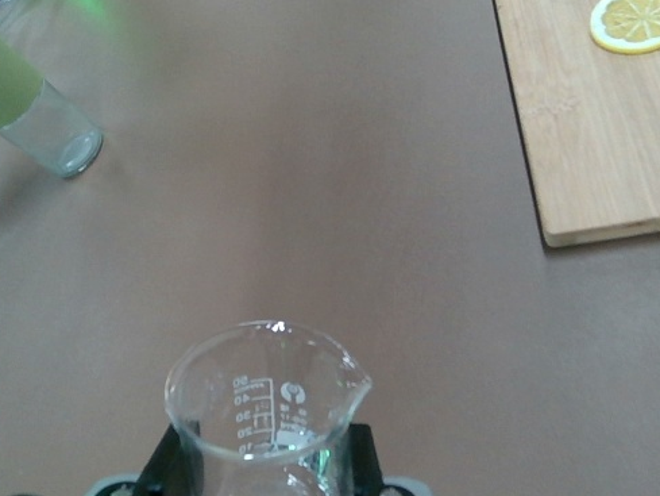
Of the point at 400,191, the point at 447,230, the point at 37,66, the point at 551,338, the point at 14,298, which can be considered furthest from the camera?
the point at 37,66

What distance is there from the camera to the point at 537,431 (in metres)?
0.269

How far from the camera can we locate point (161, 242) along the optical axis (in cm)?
44.6

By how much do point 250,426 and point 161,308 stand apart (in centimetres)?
25.2

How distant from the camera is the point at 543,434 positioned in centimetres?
26.8

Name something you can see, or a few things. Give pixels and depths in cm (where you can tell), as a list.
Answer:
- clear glass beaker [266, 427]
- wooden cutting board [601, 139]: 31.7 cm

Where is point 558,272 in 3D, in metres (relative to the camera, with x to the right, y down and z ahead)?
(0.131, 0.014, 0.306)

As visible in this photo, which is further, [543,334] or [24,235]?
[24,235]

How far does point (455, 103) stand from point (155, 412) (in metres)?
0.314

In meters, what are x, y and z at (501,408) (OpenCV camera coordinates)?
(0.092, 0.086, 0.281)

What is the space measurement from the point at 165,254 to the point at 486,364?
27.4 centimetres

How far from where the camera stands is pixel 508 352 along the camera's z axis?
0.294 metres

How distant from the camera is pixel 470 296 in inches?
12.52

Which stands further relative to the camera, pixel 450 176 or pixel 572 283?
pixel 450 176

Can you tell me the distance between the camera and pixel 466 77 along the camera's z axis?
403 millimetres

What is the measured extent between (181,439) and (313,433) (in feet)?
0.199

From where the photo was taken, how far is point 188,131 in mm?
505

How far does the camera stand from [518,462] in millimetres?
266
